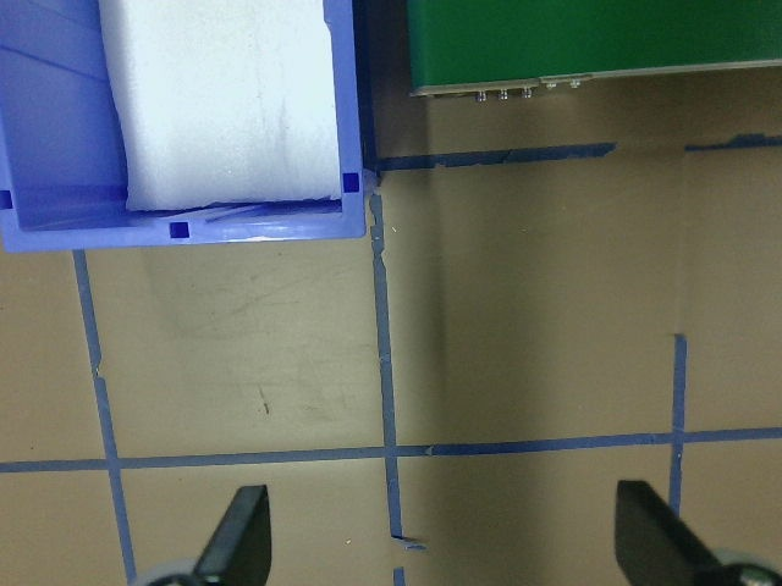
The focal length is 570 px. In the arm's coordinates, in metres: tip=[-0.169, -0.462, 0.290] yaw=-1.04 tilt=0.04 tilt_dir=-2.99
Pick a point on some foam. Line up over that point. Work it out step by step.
Foam: at (224, 82)
Where the gripper would land: (418, 309)
Error right in the picture ≈ -0.134 m
Error up in the picture ≈ 0.170 m
Picture right, in the arm's axes = (cos(yaw), sin(yaw)) = (cos(-1.04), sin(-1.04)) = (0.506, -0.862)
Picture up, in the arm's axes = (-sin(yaw), cos(yaw)) = (0.862, 0.506)
Move = error right · picture right + error up · picture up = -0.134 · (0.506, -0.862) + 0.170 · (0.862, 0.506) = (0.079, 0.202) m
New position = tip + move = (-0.169, -0.462) + (0.079, 0.202) = (-0.090, -0.260) m
Length of the move = √(0.079² + 0.202²) = 0.217 m
Lined up before moving (within 0.02 m)? 0.217 ≥ 0.02, so no
